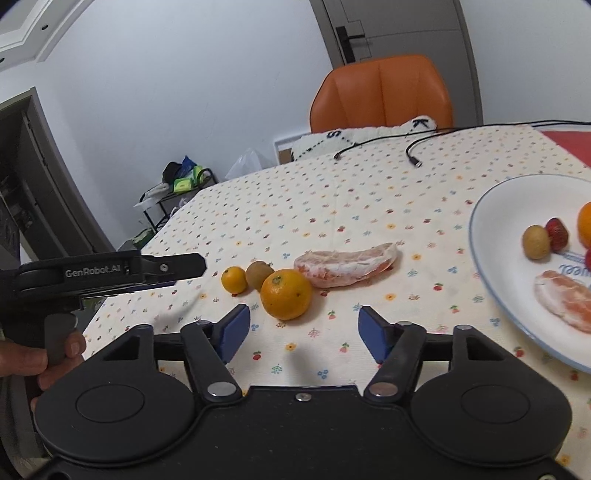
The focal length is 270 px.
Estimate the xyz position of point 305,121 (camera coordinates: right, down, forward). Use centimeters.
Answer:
(0.9, -75.5, 158.7)

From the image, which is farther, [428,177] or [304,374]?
[428,177]

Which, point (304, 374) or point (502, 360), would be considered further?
point (304, 374)

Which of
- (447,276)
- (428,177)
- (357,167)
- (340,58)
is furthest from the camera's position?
(340,58)

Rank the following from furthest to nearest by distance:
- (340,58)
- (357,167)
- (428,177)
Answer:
(340,58) > (357,167) > (428,177)

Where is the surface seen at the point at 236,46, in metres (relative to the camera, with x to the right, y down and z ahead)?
(-0.413, -1.199, 1.329)

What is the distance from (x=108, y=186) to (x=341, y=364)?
2706 millimetres

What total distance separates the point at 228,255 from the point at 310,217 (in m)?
0.11

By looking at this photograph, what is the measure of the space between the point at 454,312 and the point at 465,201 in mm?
146

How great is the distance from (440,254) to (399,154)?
0.812 feet

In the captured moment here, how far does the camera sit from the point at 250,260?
11.42 inches

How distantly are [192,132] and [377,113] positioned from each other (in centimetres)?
139.0

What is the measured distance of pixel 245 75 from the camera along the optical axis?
144.1 centimetres

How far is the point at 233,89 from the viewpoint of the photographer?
1.50 m

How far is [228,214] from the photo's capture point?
408mm

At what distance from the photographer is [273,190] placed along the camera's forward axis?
0.43 metres

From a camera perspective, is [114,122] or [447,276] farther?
[114,122]

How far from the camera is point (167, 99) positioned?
5.124 ft

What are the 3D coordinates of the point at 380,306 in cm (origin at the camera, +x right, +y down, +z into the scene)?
(5.4, 4.5, 19.0)

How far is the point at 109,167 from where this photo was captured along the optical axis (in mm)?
1925

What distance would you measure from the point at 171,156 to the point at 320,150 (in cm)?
150.0

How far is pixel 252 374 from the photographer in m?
0.17

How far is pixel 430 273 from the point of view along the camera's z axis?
0.20m
